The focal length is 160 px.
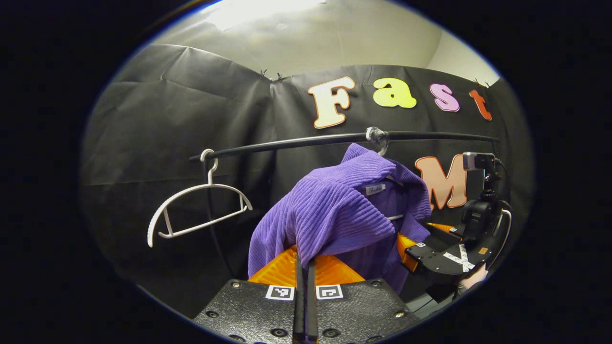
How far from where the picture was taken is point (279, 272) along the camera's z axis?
8.6 centimetres

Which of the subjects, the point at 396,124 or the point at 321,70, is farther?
the point at 321,70

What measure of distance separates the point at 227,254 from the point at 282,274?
559 millimetres

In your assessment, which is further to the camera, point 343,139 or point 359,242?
point 343,139

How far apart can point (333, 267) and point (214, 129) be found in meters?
0.605

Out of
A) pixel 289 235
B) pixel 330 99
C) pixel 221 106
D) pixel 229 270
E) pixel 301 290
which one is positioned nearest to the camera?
pixel 301 290

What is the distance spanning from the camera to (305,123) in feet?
2.526

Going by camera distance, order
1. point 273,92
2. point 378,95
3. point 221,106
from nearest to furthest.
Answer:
point 221,106, point 378,95, point 273,92

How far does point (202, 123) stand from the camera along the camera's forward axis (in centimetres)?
42.9

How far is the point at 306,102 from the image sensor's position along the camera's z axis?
0.773 m

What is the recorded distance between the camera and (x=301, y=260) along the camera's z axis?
10.3cm

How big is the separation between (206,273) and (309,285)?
556 mm

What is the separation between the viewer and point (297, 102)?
79.7 cm

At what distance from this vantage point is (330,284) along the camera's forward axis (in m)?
0.071

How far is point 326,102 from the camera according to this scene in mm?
718

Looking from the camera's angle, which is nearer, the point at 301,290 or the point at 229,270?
the point at 301,290

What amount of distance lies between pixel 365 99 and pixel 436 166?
492mm

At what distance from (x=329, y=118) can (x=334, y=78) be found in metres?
0.312

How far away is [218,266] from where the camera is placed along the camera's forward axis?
40.5 cm

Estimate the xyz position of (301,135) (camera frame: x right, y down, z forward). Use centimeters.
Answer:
(-2.4, -23.8, 77.6)

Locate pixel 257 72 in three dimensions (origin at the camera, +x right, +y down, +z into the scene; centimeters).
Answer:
(-31.7, -77.2, 75.5)

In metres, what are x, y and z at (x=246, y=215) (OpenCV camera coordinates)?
(-0.260, 0.200, 0.611)

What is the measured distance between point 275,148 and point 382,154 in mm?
193
